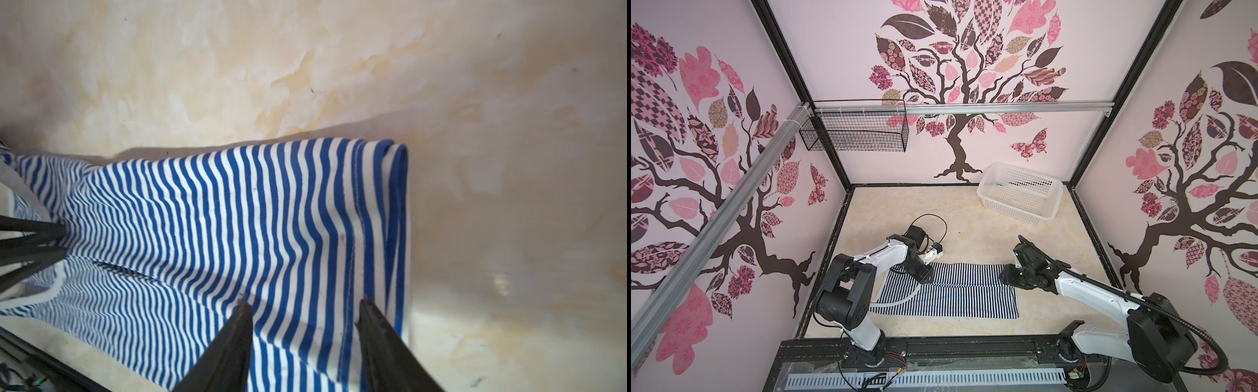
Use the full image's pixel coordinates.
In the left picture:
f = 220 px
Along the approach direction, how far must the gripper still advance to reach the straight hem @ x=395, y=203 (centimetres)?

2 centimetres

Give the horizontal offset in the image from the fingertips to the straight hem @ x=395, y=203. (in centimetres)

right: 4 centimetres

